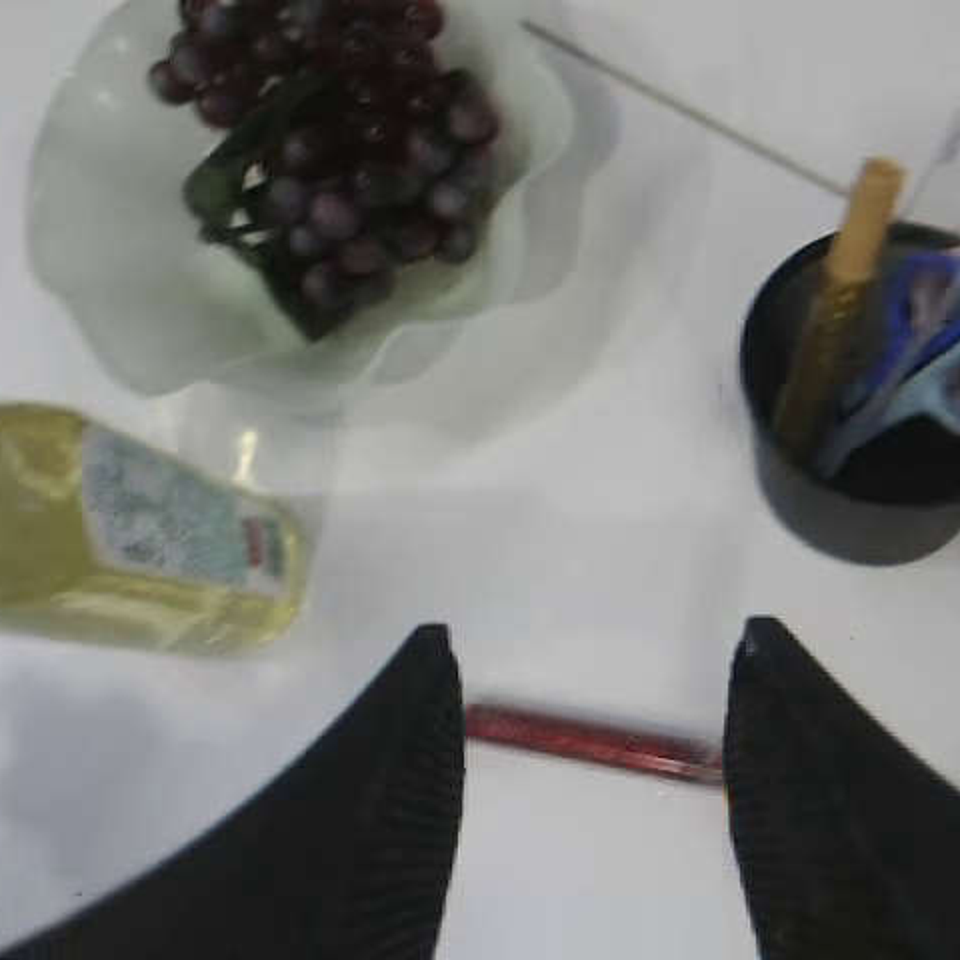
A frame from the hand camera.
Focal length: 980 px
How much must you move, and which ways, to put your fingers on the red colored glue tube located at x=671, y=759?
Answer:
right by 3.0 centimetres; down by 16.1 centimetres; forward by 15.7 centimetres
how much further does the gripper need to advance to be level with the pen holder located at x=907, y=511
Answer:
roughly 11.8 centimetres
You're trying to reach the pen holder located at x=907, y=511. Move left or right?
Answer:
right
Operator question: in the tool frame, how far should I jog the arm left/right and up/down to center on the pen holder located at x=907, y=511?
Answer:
right by 8.3 centimetres; down by 4.6 centimetres
